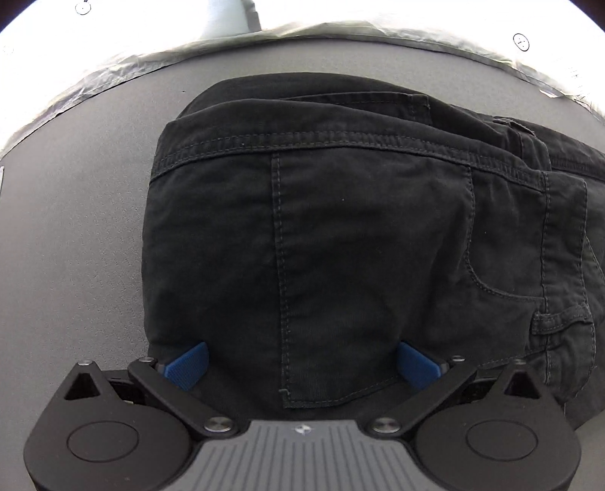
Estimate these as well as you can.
The surface at column 286, row 34 vs the surface at column 209, row 277: is the first one farther from the camera? Return a boolean.
=> true
Calculate the distance from the surface at column 419, row 264 to the surface at column 379, row 430. Roughly is fine.
=> 10 centimetres
How far away from the viewer does the surface at column 422, row 238 sit? Roughly is fine.
=> 13 centimetres
How far is the surface at column 235, row 306 from where the picture was taken? Roughly is fine.
=> 12 centimetres
Hey, which is nearer the camera, the surface at column 207, row 430 or the surface at column 419, row 264?
=> the surface at column 207, row 430
distance camera the surface at column 379, row 430
Roughly is fine.
=> 5 centimetres
Report the point-to-point distance between the surface at column 207, row 430 and the surface at column 286, row 34. Roughly is fine.
=> 38 centimetres
how far away is the surface at column 422, row 238 from the surface at column 209, row 277
Roughly is fine.
=> 10 centimetres
